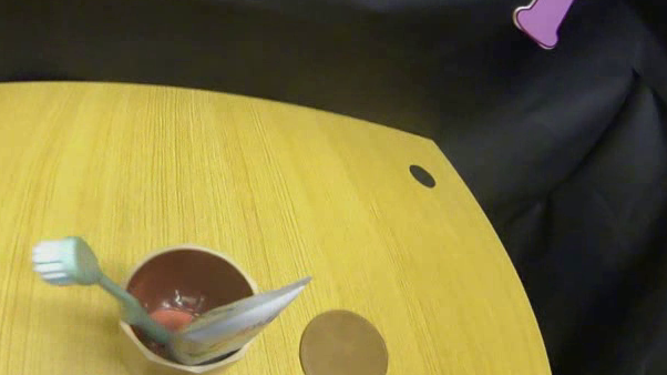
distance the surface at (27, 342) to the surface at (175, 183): 227 mm
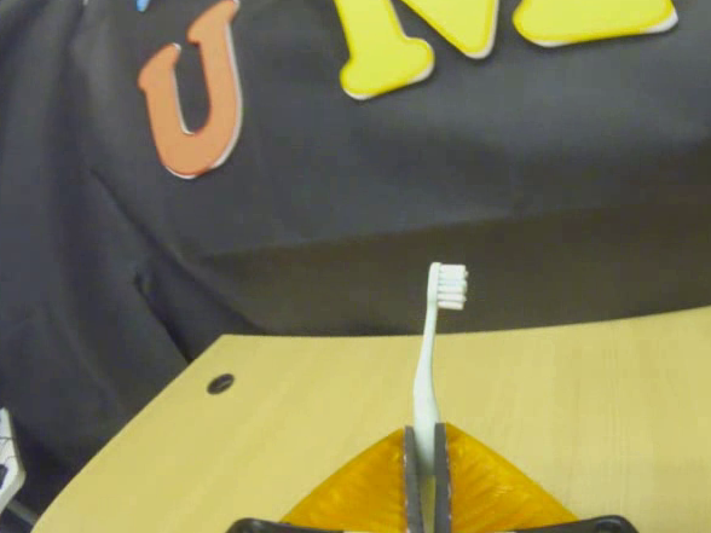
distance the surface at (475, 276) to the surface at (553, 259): 96 mm
